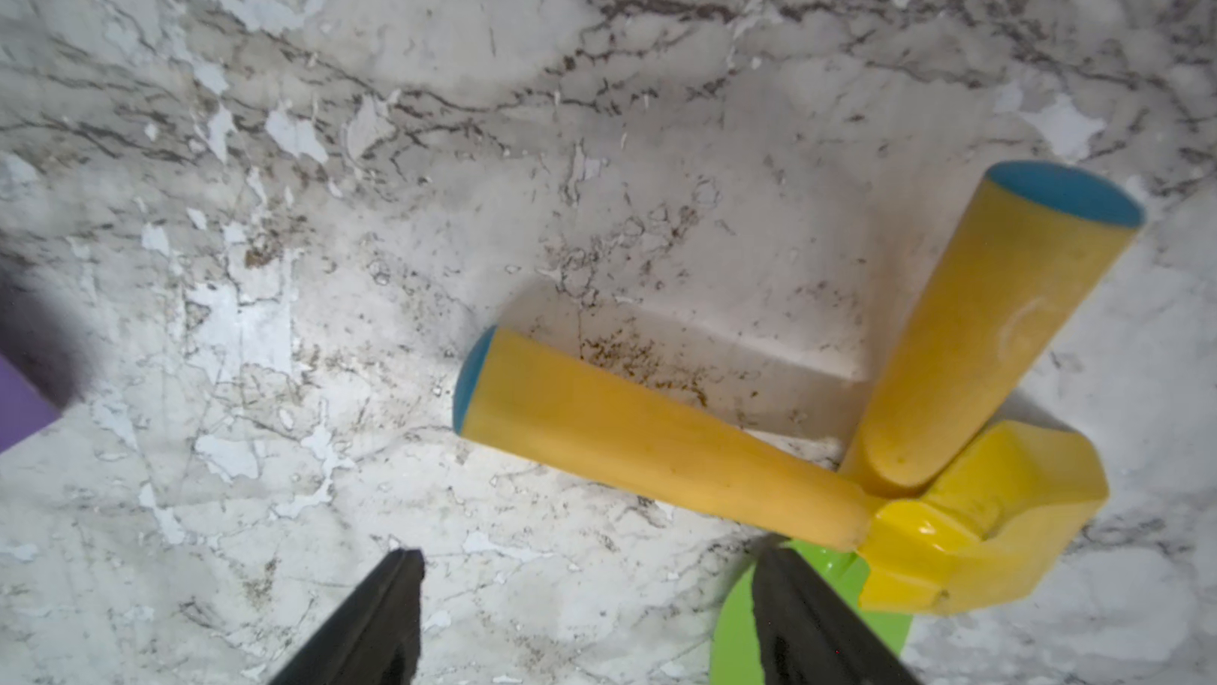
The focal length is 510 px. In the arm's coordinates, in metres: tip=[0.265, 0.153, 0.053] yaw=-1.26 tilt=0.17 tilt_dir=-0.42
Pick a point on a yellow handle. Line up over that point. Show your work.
Yellow handle: at (546, 408)
Where the gripper would land: (559, 432)
Gap right in the image ~ -0.005 m
Gap up in the image ~ 0.023 m
Image right, in the arm's axes = (cos(yaw), sin(yaw)) = (cos(-1.26), sin(-1.26)) = (0.306, -0.952)
Image up, in the arm's axes = (-sin(yaw), cos(yaw)) = (0.952, 0.306)
Move = gap right * image right + gap up * image up = -0.005 * (0.306, -0.952) + 0.023 * (0.952, 0.306) = (0.020, 0.012) m
Goal = tip + move = (0.265, 0.153) + (0.020, 0.012) = (0.285, 0.165) m
Distance to move = sqrt(0.020**2 + 0.012**2) = 0.023 m
Lined up before moving (within 0.02 m)? 0.023 >= 0.02, so no
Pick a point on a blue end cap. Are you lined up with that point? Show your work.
Blue end cap: at (471, 370)
Where the gripper would land: (559, 432)
Gap right in the image ~ -0.021 m
Gap up in the image ~ 0.030 m
Image right, in the arm's axes = (cos(yaw), sin(yaw)) = (cos(-1.26), sin(-1.26)) = (0.306, -0.952)
Image up, in the arm's axes = (-sin(yaw), cos(yaw)) = (0.952, 0.306)
Move = gap right * image right + gap up * image up = -0.021 * (0.306, -0.952) + 0.030 * (0.952, 0.306) = (0.022, 0.029) m
Goal = tip + move = (0.265, 0.153) + (0.022, 0.029) = (0.287, 0.182) m
Distance to move = sqrt(0.022**2 + 0.029**2) = 0.036 m
Lined up (within 0.02 m)? 0.036 >= 0.02, so no
